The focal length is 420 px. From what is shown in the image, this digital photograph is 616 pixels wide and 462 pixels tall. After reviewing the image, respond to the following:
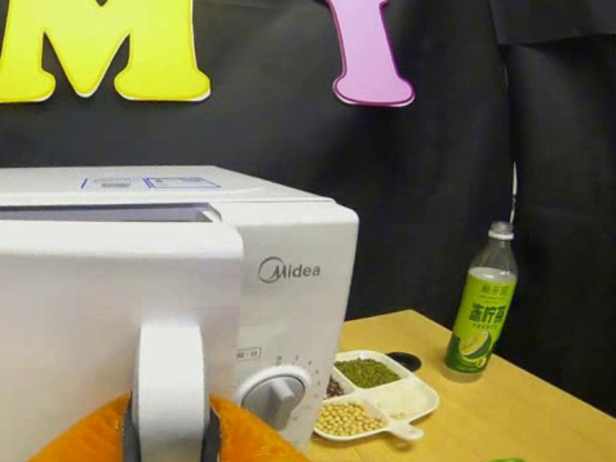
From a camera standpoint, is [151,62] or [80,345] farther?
[151,62]

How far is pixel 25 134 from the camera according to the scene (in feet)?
1.463

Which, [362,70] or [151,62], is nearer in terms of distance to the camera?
[151,62]

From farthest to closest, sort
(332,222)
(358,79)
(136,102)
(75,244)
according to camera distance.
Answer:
(358,79) → (136,102) → (332,222) → (75,244)

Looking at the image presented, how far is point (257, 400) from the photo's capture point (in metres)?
0.196

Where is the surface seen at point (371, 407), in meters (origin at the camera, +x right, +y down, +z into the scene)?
(0.073, 0.189, 0.367)

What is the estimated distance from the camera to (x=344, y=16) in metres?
0.643

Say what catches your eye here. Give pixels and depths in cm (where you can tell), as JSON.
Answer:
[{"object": "door handle", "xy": [171, 394], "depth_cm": 11.3}, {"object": "green bottle", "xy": [482, 306], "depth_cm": 41.6}, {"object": "white microwave oven", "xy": [23, 316], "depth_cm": 11.6}, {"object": "wooden table", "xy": [513, 407]}]

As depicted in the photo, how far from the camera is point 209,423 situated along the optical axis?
0.116m

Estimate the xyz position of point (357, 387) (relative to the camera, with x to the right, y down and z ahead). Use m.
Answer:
(0.060, 0.179, 0.399)

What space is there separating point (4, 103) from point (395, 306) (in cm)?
76.4

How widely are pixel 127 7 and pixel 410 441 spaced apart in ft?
2.328

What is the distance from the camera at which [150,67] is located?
1.700 feet

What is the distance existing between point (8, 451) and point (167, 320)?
0.106 m

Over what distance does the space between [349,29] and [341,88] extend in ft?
0.436

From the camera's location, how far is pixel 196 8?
538mm

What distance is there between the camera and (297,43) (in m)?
0.615

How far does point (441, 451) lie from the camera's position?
0.312 meters
